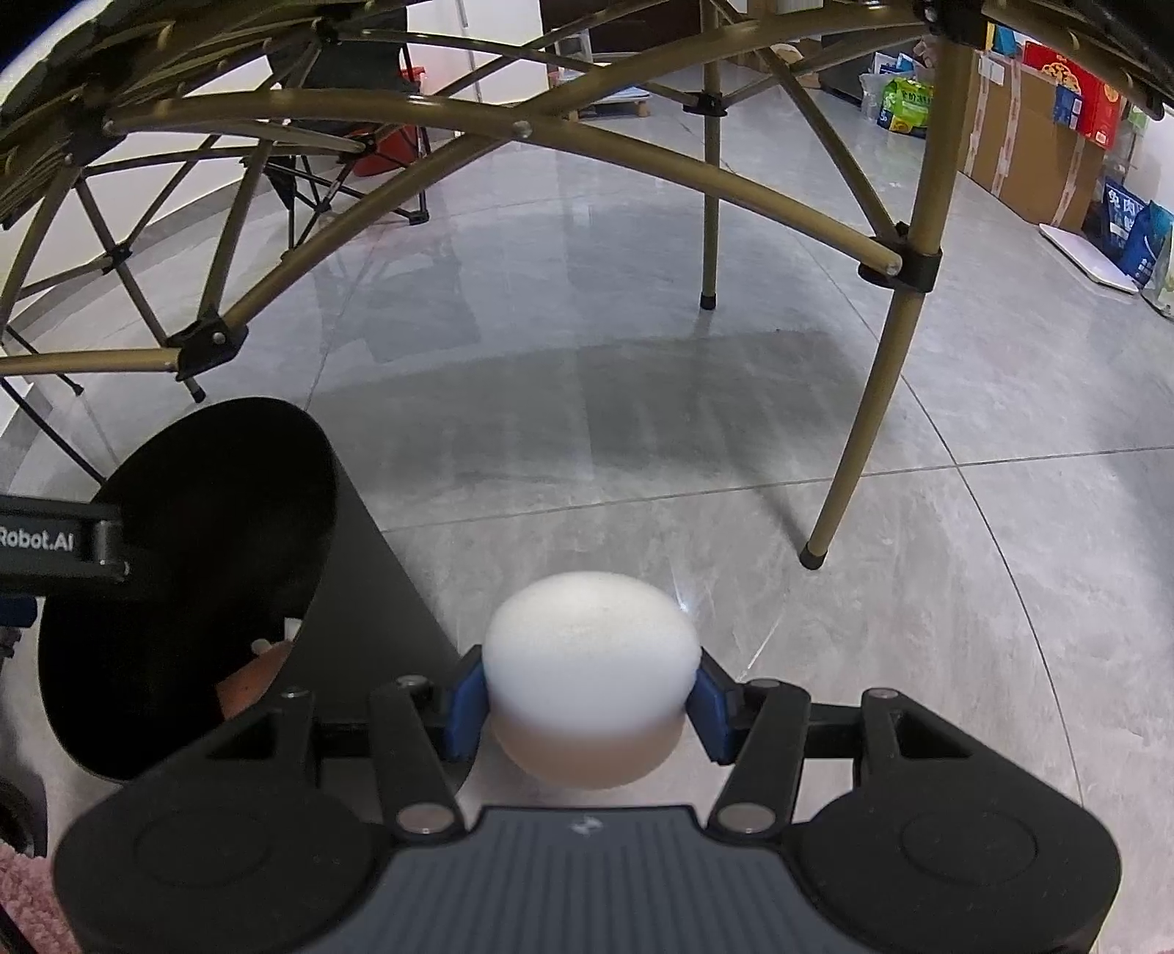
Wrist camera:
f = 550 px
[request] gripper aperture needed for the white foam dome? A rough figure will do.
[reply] Around 46 mm, I'd say.
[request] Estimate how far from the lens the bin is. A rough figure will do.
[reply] Estimated at 290 mm.
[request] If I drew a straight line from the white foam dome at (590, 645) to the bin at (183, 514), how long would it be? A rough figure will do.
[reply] Close to 326 mm.
